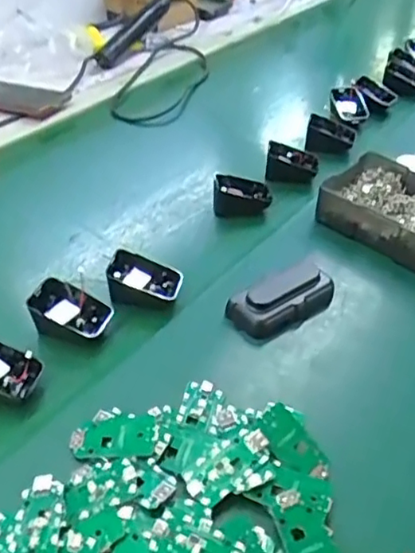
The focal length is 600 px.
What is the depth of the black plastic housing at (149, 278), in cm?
58.0
